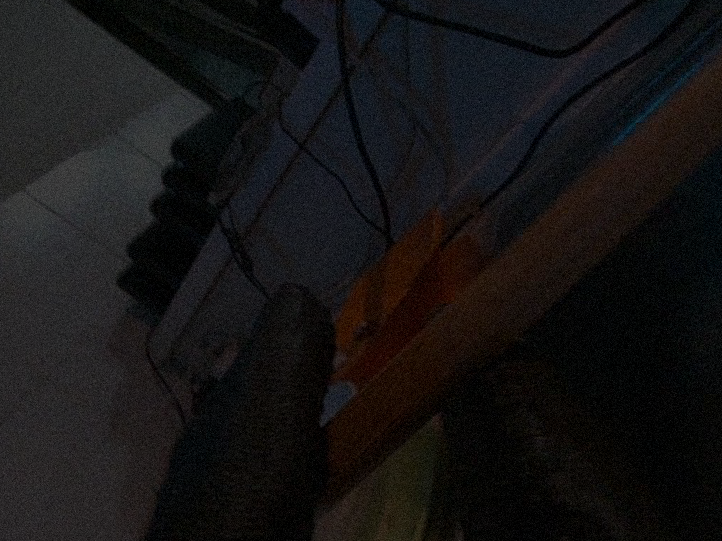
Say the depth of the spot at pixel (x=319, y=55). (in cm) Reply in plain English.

From where the picture was taken, the spot at pixel (x=319, y=55) is about 53.1 cm away.

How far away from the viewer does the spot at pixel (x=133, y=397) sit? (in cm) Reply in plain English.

The range from the camera to the spot at pixel (x=133, y=397) is 88.3 cm.

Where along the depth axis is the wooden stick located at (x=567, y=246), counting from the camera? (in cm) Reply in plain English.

The picture puts the wooden stick located at (x=567, y=246) at a depth of 7.8 cm.

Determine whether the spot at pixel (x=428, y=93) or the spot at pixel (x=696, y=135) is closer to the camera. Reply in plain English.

Comparing the spot at pixel (x=428, y=93) with the spot at pixel (x=696, y=135), the nearer to the camera is the spot at pixel (x=696, y=135).

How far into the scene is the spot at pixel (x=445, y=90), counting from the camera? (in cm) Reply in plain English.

From the look of it, the spot at pixel (x=445, y=90) is 53.3 cm from the camera.

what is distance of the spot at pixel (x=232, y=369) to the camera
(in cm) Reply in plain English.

In camera coordinates, the spot at pixel (x=232, y=369) has a depth of 7.7 cm.

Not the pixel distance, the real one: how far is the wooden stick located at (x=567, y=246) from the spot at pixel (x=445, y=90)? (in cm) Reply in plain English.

The distance from the wooden stick located at (x=567, y=246) to the spot at pixel (x=445, y=90) is 48.6 cm.

